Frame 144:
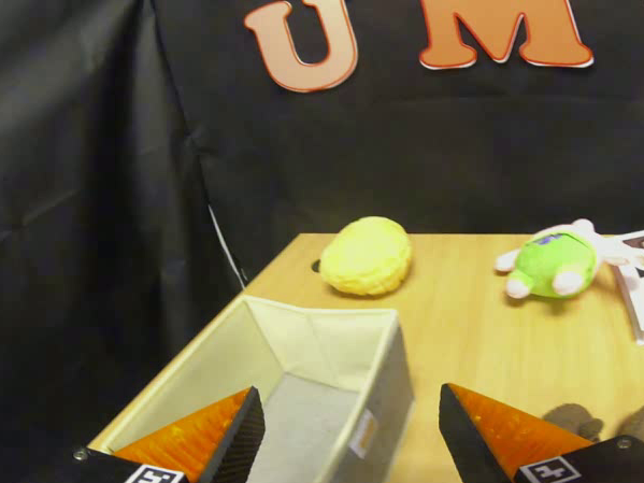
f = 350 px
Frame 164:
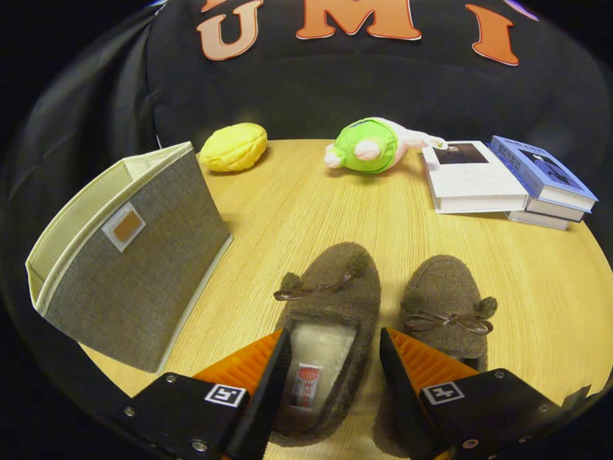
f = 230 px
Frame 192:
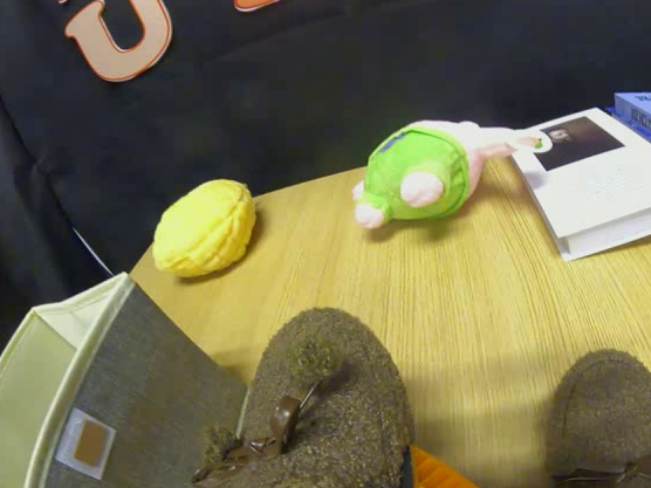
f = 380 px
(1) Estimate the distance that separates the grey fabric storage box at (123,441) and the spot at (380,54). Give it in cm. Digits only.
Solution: 66.9
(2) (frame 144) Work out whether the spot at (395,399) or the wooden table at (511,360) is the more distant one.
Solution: wooden table at (511,360)
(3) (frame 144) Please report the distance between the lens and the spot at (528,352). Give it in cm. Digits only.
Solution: 38.4
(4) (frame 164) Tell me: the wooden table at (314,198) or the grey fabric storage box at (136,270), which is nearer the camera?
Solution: grey fabric storage box
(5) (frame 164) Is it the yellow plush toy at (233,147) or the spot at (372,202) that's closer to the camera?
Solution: spot at (372,202)
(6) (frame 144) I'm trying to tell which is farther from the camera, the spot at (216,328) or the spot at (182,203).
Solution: spot at (182,203)
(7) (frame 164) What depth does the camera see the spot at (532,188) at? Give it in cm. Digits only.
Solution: 23.7
